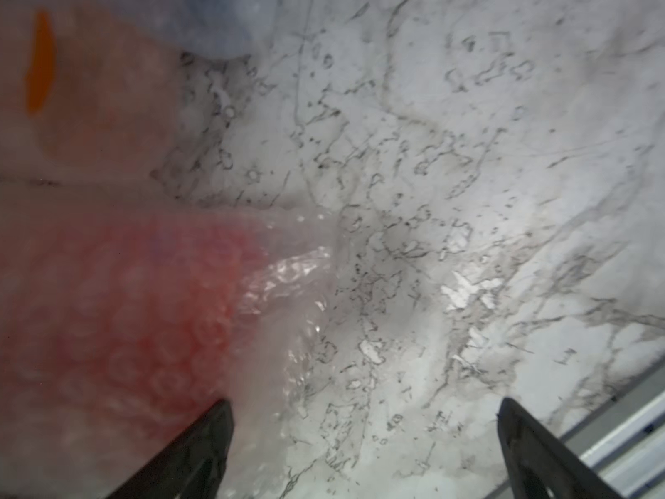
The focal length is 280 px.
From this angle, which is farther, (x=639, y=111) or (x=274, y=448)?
(x=274, y=448)

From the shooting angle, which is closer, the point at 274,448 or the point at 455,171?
the point at 455,171

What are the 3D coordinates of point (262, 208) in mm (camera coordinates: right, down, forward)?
(-29, -16, 124)

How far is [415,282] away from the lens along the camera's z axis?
0.408ft

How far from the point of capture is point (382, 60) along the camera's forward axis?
10.8 cm

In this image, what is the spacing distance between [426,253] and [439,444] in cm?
9.8

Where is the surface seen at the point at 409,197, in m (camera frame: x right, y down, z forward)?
(0.033, -0.021, 0.117)

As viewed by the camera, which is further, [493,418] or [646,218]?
[493,418]

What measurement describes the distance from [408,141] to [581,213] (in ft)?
0.265

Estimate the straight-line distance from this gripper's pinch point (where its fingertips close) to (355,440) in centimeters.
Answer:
6.6

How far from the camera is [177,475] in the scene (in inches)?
3.04

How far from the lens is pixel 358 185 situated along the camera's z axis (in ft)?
0.387

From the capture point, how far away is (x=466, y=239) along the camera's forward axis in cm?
11.8

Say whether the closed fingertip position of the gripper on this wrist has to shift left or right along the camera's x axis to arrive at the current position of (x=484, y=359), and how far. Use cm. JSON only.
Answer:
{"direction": "right", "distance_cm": 6.5}

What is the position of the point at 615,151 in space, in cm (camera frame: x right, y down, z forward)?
(11.7, -3.8, 10.5)

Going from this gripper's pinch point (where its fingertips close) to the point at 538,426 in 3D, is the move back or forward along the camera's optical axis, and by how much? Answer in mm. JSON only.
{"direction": "back", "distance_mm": 27}

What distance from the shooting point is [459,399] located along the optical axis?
0.134 metres

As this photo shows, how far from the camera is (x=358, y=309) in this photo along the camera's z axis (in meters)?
0.130

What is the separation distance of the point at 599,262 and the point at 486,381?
73 mm

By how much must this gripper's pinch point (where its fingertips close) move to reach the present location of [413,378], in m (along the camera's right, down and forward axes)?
(0.032, 0.008, 0.040)

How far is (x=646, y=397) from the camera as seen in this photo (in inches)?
4.92

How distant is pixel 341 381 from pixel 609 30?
0.177m

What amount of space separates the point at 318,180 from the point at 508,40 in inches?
3.50

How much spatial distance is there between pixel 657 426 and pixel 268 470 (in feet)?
0.662

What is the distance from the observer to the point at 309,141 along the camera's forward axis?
0.116 m
